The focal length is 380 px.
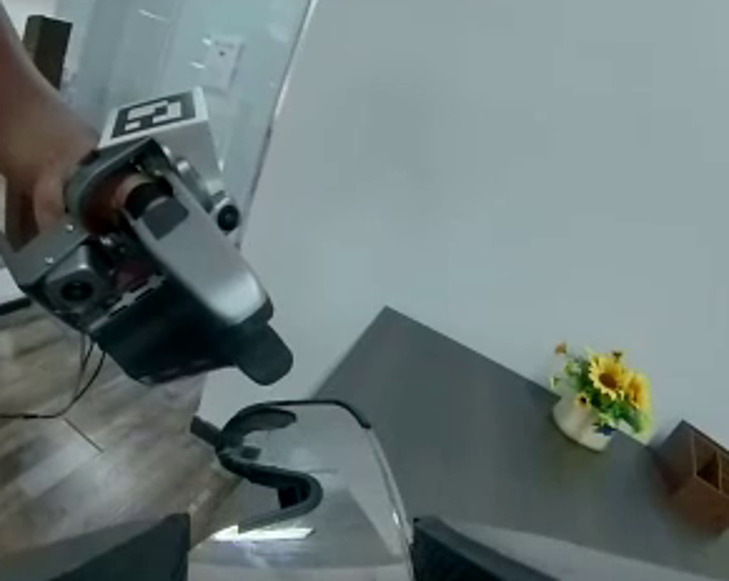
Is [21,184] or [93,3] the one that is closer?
[21,184]

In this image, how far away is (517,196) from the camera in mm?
792

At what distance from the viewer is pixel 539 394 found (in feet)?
2.649

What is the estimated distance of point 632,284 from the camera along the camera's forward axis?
2.465ft

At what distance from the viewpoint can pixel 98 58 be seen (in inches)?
122.72

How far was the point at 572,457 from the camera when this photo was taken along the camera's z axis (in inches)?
24.40

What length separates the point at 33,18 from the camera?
101.1cm

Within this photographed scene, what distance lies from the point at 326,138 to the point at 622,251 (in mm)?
690

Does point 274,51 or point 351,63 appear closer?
point 351,63

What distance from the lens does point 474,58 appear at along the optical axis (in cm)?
75.0

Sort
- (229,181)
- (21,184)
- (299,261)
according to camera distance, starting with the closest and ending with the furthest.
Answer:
(21,184) < (299,261) < (229,181)

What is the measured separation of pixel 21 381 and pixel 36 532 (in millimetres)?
648

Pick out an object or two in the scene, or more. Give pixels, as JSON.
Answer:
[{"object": "lens", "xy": [291, 542]}, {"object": "brown box", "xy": [705, 477]}]

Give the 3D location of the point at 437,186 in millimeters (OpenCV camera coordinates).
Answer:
(161, -227, 834)

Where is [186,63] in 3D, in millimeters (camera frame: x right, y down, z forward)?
(-1509, -2089, 2948)

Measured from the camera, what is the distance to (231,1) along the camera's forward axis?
2713 millimetres

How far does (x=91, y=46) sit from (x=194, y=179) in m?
4.751

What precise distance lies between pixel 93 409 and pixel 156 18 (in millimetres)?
3655
